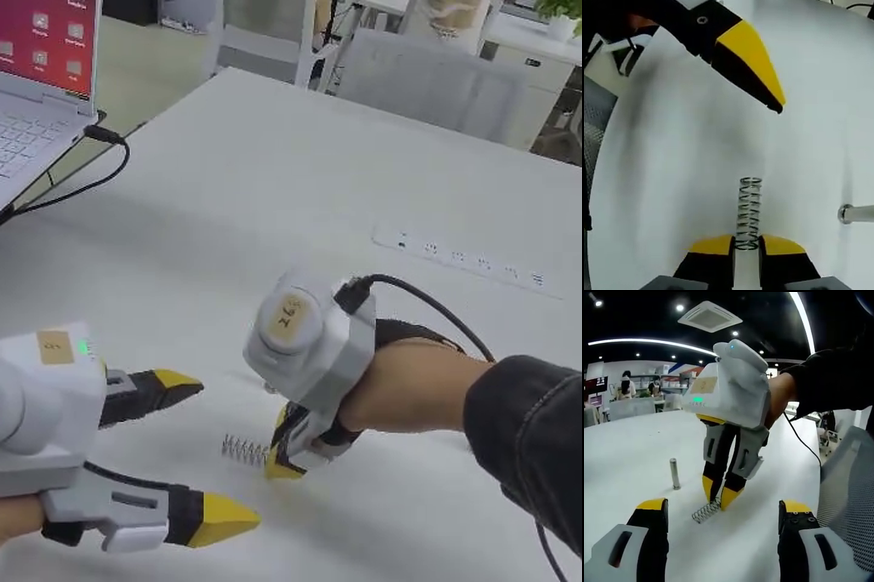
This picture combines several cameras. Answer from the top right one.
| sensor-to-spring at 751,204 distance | 12.5 cm |
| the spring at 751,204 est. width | 1.6 cm |
